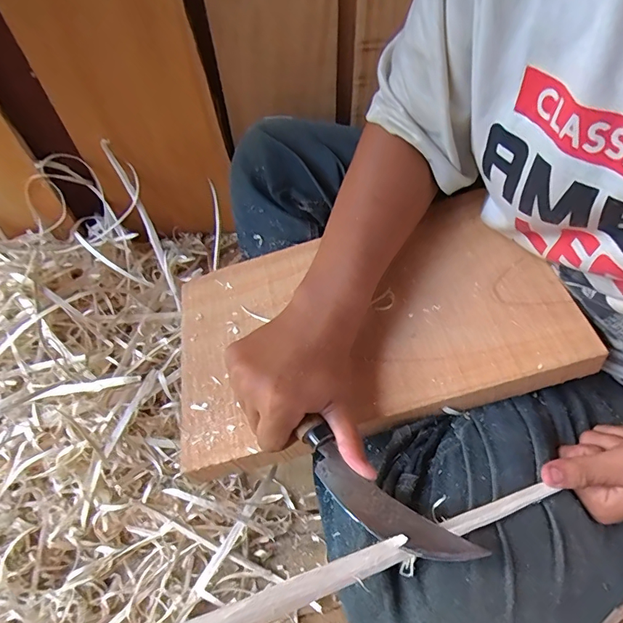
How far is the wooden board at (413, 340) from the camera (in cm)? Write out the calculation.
Endpoints: (181, 451), (597, 332)
True span ≈ 37.3 cm
Span in the image = √((597 - 181)² + (451 - 332)²) = 433 px
Focal length ≈ 440 px
Depth = focal length × true span / span in the image = 440 × 37.3 / 433 = 37.9 cm
